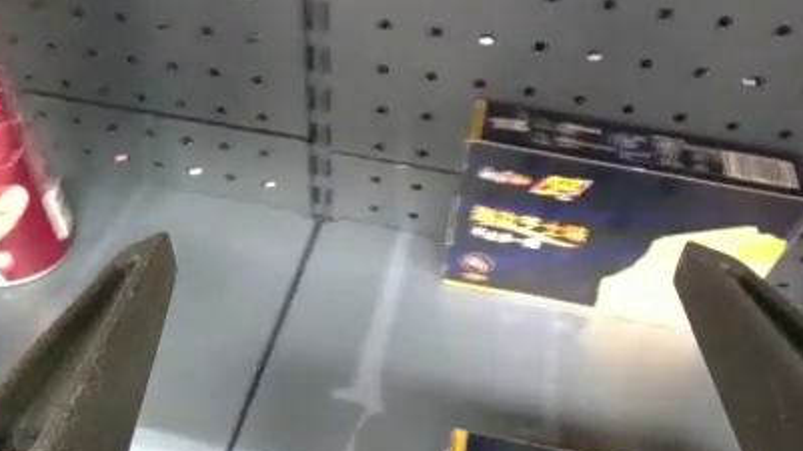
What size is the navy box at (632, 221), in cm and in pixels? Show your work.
Actual size ≈ 15.5 cm
Edge pixels: (462, 191), (783, 249)
Size in the image = √((783 − 462)² + (249 − 191)²) = 326 px
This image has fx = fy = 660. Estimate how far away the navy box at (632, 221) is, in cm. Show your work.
Distance = focal length × actual size ÷ size in the image = 660 × 15.5 ÷ 326 = 31.4 cm
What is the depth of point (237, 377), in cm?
34.5
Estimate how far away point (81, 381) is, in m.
0.08
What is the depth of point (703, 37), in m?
0.28
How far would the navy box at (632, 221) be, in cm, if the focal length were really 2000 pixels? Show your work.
Distance = focal length × actual size ÷ size in the image = 2000 × 15.5 ÷ 326 = 95.1 cm
